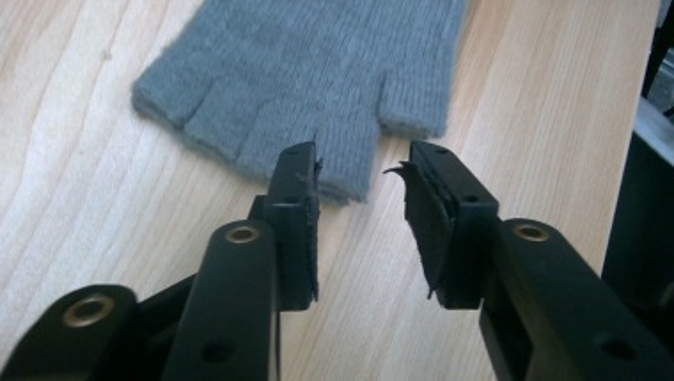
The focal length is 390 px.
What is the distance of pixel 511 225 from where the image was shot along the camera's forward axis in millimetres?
79

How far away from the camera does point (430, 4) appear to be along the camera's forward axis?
0.609 ft

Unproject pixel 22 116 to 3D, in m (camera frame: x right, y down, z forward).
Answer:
(-0.118, -0.028, 0.142)

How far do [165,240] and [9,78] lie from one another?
86mm

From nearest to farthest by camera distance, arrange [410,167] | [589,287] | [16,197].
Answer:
[589,287], [410,167], [16,197]

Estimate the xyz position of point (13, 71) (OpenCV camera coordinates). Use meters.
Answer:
(-0.123, -0.045, 0.144)

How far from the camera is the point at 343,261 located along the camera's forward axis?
0.505 feet

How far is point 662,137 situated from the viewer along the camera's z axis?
0.216 metres

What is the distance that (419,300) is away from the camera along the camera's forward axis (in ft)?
0.515

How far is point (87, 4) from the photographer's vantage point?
0.507 feet

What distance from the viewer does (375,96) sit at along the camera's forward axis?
171 millimetres

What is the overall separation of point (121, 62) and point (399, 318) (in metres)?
0.151

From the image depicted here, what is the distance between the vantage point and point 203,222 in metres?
0.147

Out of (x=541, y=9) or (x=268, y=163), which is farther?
(x=541, y=9)

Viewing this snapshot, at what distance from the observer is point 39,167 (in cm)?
14.0

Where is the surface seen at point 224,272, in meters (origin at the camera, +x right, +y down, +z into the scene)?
(-0.019, 0.014, 0.066)

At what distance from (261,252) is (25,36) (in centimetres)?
15.0

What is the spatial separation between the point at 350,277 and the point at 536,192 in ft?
0.314

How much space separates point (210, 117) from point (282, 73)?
0.036 meters

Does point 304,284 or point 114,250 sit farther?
point 114,250

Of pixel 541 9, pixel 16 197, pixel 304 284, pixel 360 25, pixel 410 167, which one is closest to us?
pixel 304 284

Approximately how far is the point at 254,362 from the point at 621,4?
10.37 inches

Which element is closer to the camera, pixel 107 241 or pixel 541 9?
pixel 107 241
